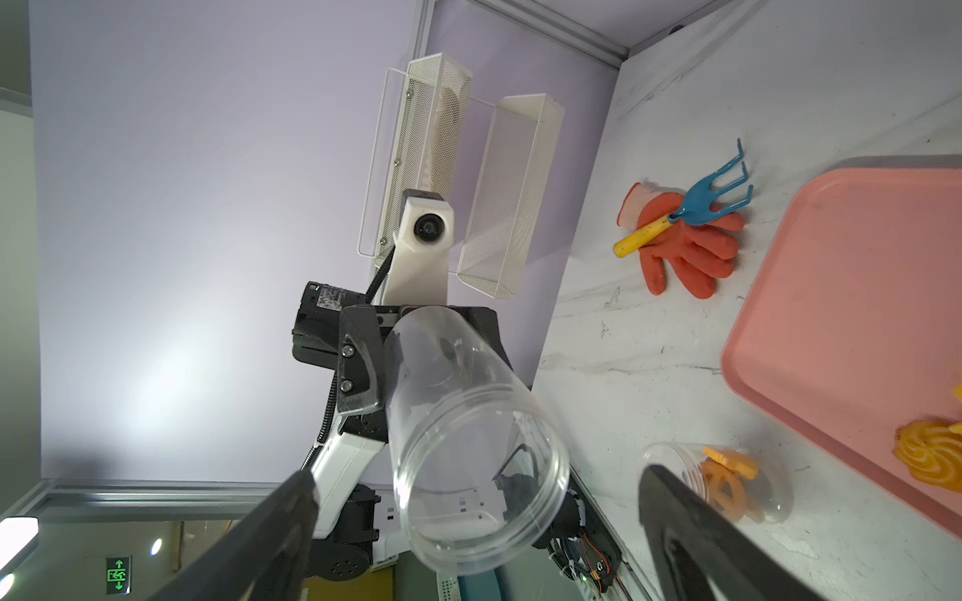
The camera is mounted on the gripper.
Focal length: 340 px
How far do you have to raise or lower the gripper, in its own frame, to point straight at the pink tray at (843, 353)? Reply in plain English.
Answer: Shift 8.6 cm down.
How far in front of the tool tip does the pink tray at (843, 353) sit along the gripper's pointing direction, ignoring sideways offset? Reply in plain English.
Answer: 18.0 cm forward.
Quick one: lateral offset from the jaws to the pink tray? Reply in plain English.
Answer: 31.7 cm to the right, more or less.
